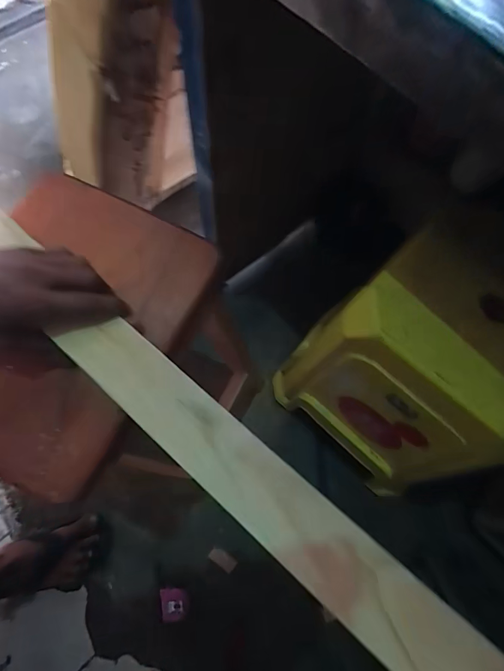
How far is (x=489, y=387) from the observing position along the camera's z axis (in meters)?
0.389

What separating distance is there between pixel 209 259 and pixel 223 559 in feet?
2.091

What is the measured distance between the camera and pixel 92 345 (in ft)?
1.106

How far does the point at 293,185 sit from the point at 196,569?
849 mm

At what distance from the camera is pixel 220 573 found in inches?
28.68

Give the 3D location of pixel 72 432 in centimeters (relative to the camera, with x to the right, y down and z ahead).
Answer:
(-18.1, 9.8, 36.4)

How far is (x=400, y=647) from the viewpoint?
24.4 cm

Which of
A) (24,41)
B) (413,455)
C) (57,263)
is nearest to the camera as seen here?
(57,263)

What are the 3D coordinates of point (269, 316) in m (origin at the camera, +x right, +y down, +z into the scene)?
(0.044, -0.047, 0.901)

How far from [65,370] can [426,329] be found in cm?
40.3

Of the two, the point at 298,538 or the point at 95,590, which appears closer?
the point at 298,538

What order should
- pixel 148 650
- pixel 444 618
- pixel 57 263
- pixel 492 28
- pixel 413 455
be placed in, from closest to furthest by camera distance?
pixel 492 28
pixel 444 618
pixel 57 263
pixel 413 455
pixel 148 650

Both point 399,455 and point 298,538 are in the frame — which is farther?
point 399,455

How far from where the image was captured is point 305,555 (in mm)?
269

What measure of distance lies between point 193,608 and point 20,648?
35.0 cm

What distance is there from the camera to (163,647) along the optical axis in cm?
68.2

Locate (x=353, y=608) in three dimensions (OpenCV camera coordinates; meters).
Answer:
(0.071, 0.191, 0.251)

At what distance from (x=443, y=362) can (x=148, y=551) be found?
69.8cm

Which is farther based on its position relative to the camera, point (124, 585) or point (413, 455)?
point (124, 585)

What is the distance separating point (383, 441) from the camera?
0.599m

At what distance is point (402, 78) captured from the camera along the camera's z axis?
11.22 inches

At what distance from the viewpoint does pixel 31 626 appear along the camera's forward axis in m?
0.729

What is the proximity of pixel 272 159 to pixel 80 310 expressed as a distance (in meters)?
0.589
